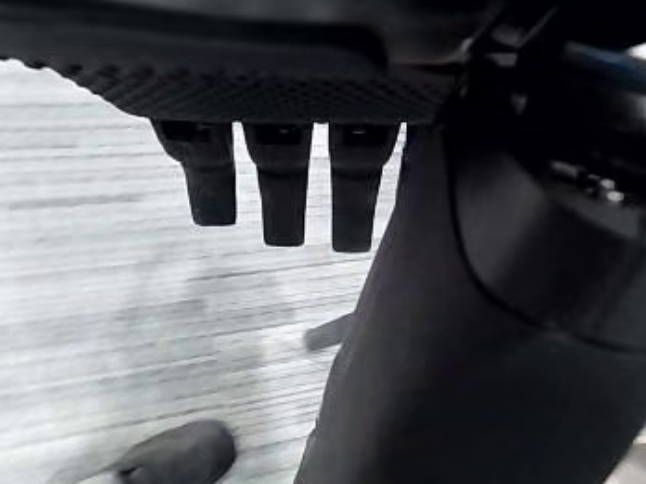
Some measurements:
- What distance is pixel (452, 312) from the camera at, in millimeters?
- around 66 mm
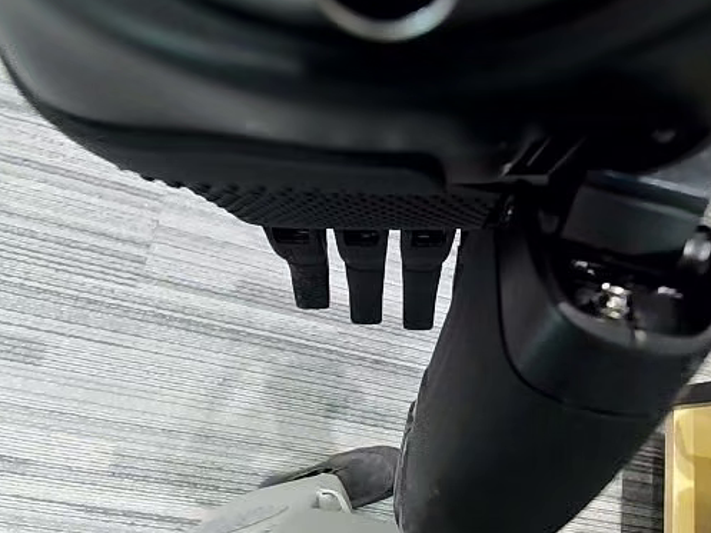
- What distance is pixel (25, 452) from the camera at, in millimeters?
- around 508 mm
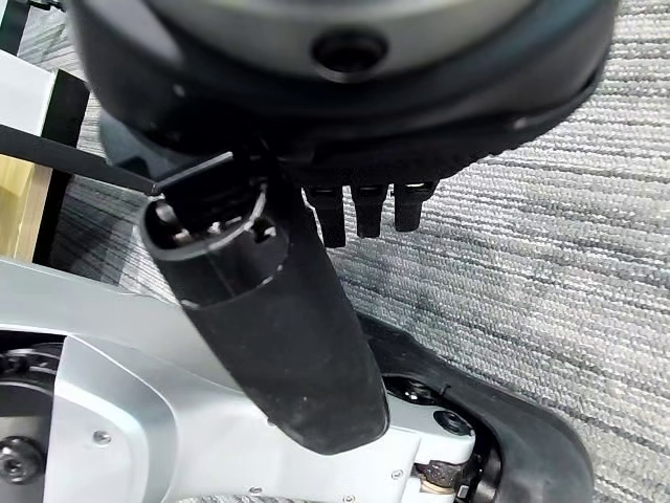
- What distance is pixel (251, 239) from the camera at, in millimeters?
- around 63 mm
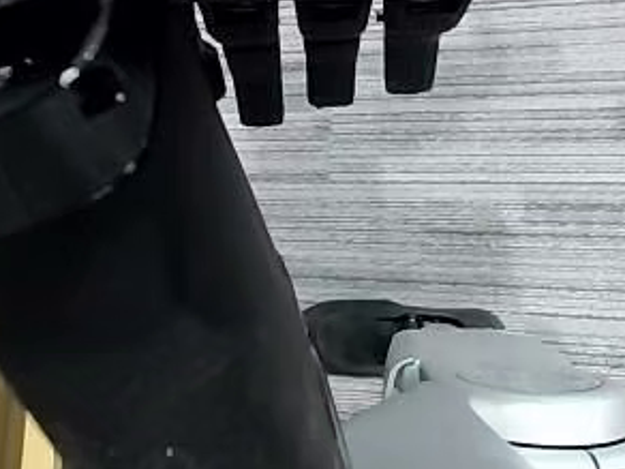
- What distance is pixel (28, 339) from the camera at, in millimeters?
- around 72 mm
